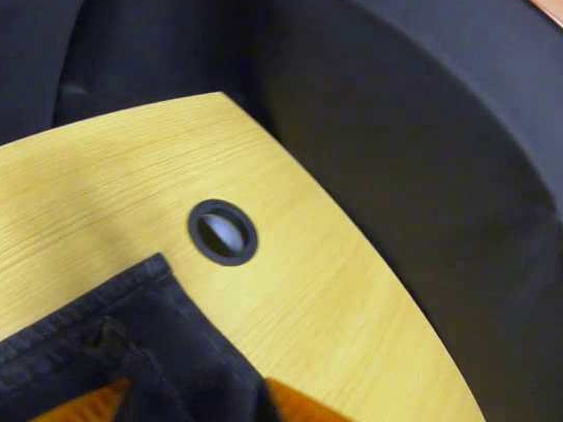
**How far off is the jeans located at (32, 372) from whoever took this picture? Answer in m. Just the number.**
0.106

**Let me know the depth of the spot at (281, 264). Answer in m. Just the number.**
0.246

**Distance from camera to the spot at (217, 333) minus distance to the spot at (30, 283): what is it? Answer in m. Just the number.**
0.045

**Give the depth of the spot at (383, 420) relative to the camera. Answer in m. Just the number.**
0.210

**I need to know: is the spot at (158, 369) nearer the camera than the spot at (386, 276) is? Return a boolean.**
true

**Compute the depth of the spot at (69, 217) in camera coordinates. Answer in m. Just the number.**
0.175

